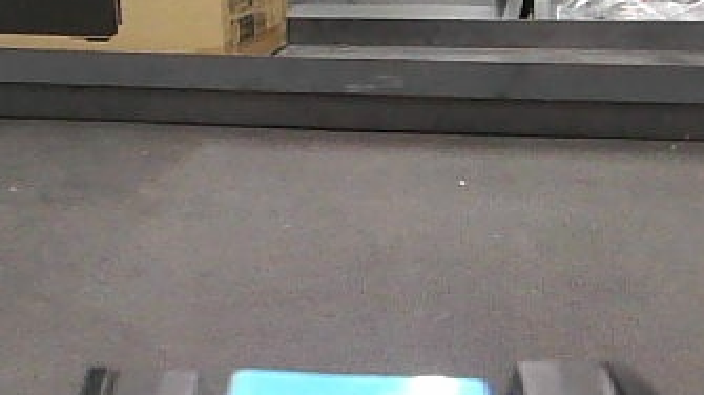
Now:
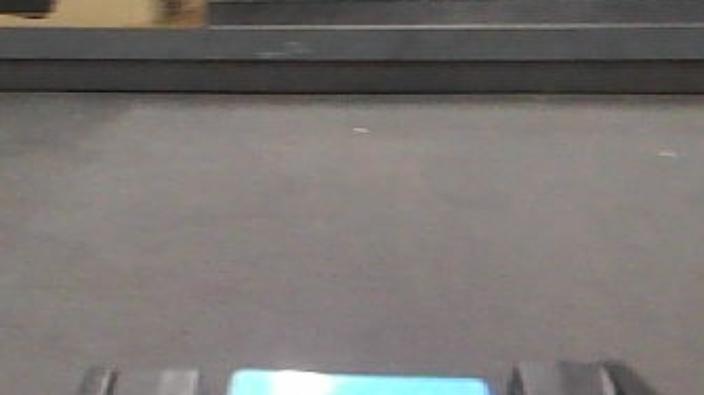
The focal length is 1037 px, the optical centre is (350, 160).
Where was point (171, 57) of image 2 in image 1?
[245, 87]
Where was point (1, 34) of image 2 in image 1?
[59, 57]
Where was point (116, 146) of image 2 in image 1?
[180, 191]
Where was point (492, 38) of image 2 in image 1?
[615, 75]
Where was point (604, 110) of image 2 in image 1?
out of view
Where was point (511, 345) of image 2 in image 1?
out of view
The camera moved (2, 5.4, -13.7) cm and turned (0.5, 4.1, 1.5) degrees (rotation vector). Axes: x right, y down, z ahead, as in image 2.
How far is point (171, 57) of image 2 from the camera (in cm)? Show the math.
Match in image 1: (245, 87)
Lens distortion: small
Corrected for the turn = (245, 87) rotated by (-0.5, -4.1, -1.5) degrees = (168, 99)
Disparity in y = 99 - 57 = 42 px
Pixels from centre = 99 - 160 = -61 px
Depth = (focal length * move down - pixels from centre * move ahead) / disparity = (1037 * 5.4 - (-61) * (-13.7)) / 42 = (5599.8 - 835.7) / 42 = 4764.1 / 42 = 113.4 cm
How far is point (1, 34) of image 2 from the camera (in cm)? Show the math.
Match in image 1: (59, 57)
Lens distortion: small
Corrected for the turn = (59, 57) rotated by (-0.5, -4.1, -1.5) degrees = (-25, 73)
Disparity in y = 73 - 34 = 39 px
Pixels from centre = 73 - 160 = -87 px
Depth = (focal length * move down - pixels from centre * move ahead) / disparity = (1037 * 5.4 - (-87) * (-13.7)) / 39 = (5599.8 - 1191.9) / 39 = 4407.9 / 39 = 113.0 cm
